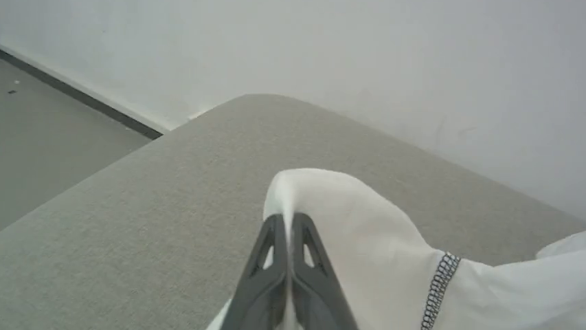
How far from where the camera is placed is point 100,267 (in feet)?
0.83

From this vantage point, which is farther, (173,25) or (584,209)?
(173,25)

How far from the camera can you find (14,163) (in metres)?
0.84

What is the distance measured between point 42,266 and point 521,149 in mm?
608

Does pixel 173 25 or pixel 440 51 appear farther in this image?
pixel 173 25

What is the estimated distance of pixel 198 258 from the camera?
10.22 inches

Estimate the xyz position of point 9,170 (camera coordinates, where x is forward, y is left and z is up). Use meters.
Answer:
(0.821, 0.696, -0.013)

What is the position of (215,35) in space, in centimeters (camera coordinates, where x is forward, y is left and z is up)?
(70.5, 16.0, 26.5)

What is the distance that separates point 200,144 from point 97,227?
5.79 inches

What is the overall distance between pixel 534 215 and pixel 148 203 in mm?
403

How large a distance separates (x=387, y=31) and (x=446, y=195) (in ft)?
0.97

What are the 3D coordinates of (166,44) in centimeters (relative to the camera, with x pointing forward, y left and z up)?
(78.6, 29.0, 27.5)

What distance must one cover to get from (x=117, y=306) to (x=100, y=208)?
0.351 feet

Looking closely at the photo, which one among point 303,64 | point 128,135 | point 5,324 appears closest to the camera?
point 5,324

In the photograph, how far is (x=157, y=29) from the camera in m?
0.78

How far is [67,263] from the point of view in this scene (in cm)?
25.5

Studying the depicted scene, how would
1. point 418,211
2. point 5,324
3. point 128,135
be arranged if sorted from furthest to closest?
point 128,135
point 418,211
point 5,324

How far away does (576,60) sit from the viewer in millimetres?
425

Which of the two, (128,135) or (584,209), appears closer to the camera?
(584,209)

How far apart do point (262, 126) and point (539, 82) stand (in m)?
0.39

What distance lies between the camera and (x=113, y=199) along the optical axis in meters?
0.31

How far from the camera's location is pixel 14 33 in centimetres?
110.7

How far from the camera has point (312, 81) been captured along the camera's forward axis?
2.110 feet
